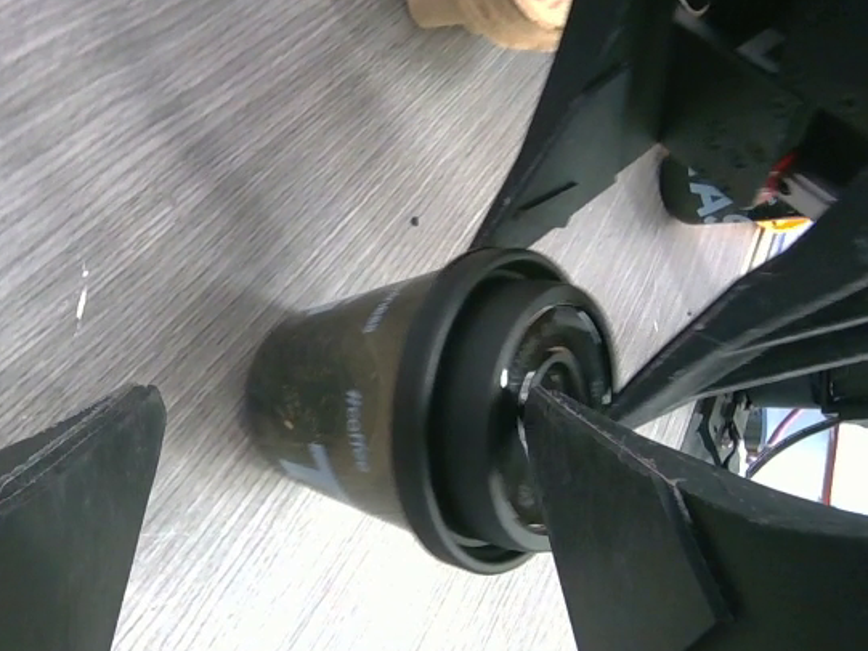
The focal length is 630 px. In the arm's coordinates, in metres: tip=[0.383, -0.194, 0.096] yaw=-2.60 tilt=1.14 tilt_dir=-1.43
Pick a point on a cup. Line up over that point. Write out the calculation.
Cup: pixel (355, 414)
Spot straight below the gripper: (181, 398)
Error right in the picture ≈ 0.013 m
Error up in the picture ≈ -0.004 m
Picture right, in the arm's axes = (cos(yaw), sin(yaw)) = (cos(-2.60), sin(-2.60)) = (-0.857, -0.516)
Picture up, in the arm's axes = (-sin(yaw), cos(yaw)) = (0.516, -0.857)
Move = error right × picture right + error up × picture up = 0.013 × (-0.857, -0.516) + (-0.004) × (0.516, -0.857) = (-0.013, -0.003) m
New position = tip + move = (0.383, -0.194) + (-0.013, -0.003) = (0.370, -0.197) m
Distance to move = √((-0.013)² + (-0.003)²) = 0.013 m
Lined up already (within 0.02 m)? 0.013 < 0.02, so yes
